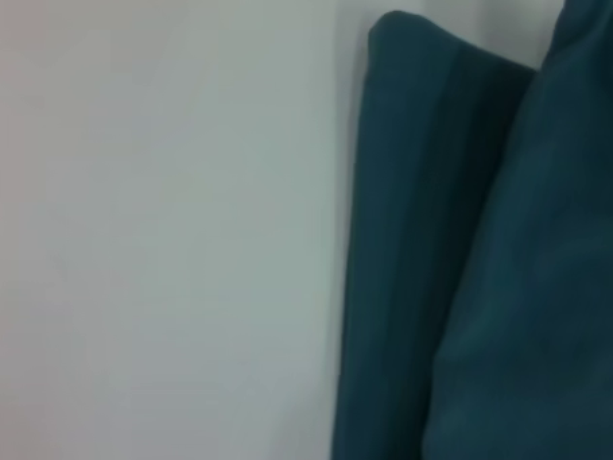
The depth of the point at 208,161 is 23.1 centimeters.
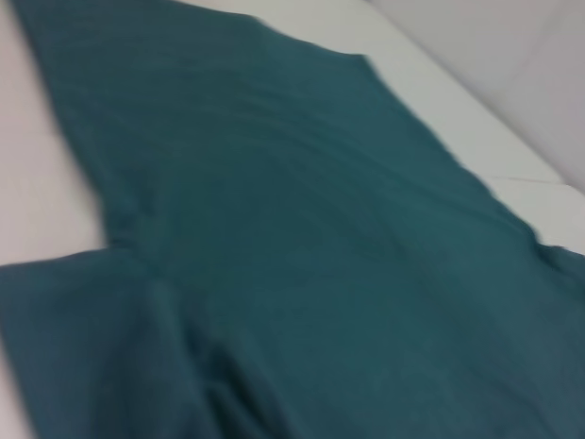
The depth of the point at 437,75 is 106.0 centimeters.
